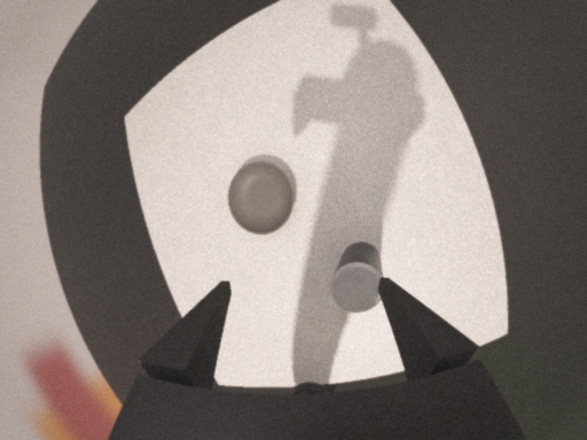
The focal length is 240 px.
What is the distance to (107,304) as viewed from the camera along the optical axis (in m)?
1.962

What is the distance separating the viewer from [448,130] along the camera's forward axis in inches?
12.24

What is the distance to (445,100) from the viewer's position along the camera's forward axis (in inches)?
11.98

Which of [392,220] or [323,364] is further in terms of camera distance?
[323,364]

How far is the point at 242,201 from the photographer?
16.82 inches

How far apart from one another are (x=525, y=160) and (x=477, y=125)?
1.091 ft

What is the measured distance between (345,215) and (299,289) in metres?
0.156

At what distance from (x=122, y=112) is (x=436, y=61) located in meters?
2.274

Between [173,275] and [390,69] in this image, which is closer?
[390,69]

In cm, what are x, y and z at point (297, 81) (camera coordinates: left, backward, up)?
(-0.7, -37.6, 24.3)

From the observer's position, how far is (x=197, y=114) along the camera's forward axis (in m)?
0.446

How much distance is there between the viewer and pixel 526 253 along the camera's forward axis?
82.1 centimetres

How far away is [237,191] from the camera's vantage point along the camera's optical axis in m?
0.422

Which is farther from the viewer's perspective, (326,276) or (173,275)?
(173,275)

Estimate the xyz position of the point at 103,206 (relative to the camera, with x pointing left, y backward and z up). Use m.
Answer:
(1.752, -1.736, 0.122)

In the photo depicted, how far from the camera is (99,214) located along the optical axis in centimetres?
178.2

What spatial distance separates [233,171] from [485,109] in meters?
1.202
